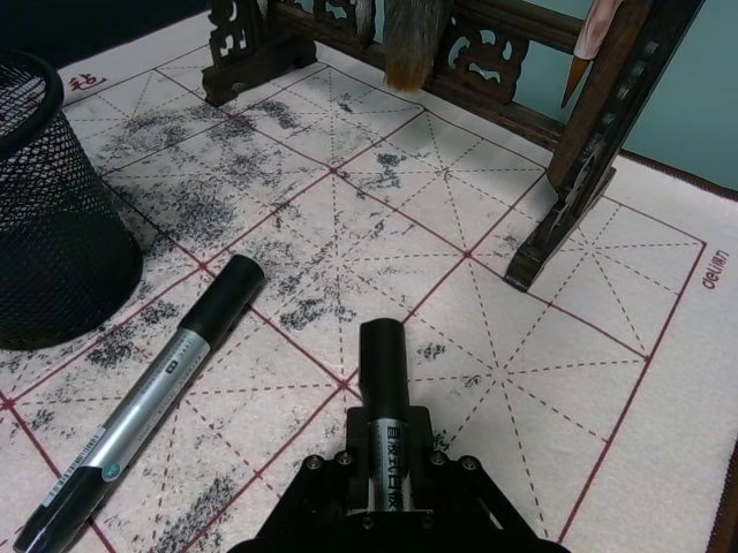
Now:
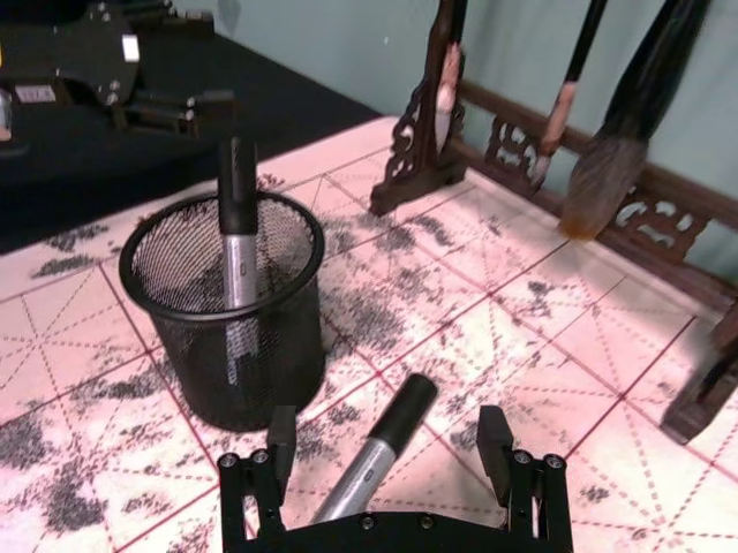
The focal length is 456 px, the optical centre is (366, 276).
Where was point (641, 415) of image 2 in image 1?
[486, 269]
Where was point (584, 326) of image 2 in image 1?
[433, 191]
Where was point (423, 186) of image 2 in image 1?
[265, 67]
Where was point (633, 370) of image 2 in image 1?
[481, 227]
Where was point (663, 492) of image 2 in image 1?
[500, 338]
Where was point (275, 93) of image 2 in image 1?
out of view
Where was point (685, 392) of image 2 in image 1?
[527, 239]
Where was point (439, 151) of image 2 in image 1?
[265, 16]
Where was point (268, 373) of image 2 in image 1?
[25, 268]
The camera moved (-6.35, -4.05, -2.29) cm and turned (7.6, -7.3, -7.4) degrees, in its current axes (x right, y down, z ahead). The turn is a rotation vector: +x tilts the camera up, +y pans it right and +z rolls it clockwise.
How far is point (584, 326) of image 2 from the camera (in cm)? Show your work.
Same point in image 1: (433, 191)
Lens distortion: small
Without the rotation = (433, 191) rotated by (-7.6, 7.3, 7.4) degrees = (499, 264)
Parallax in x = 499 − 584 = -85 px
Pixels from centre = 499 − 366 = 133 px
Depth = (focal length × move right − pixels from centre × move ahead) / parallax = (456 × (-6.35) − 133 × (-2.29)) / (-85) = (-2895.6 − (-304.57)) / (-85) = -2591.03 / (-85) = 30.5 cm
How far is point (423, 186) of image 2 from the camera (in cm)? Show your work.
Same point in image 1: (265, 67)
Lens distortion: small
Without the rotation = (265, 67) rotated by (-7.6, 7.3, 7.4) degrees = (350, 132)
Parallax in x = 350 − 423 = -73 px
Pixels from centre = 350 − 366 = -16 px
Depth = (focal length × move right − pixels from centre × move ahead) / parallax = (456 × (-6.35) − (-16) × (-2.29)) / (-73) = (-2895.6 − 36.64) / (-73) = -2932.24 / (-73) = 40.2 cm
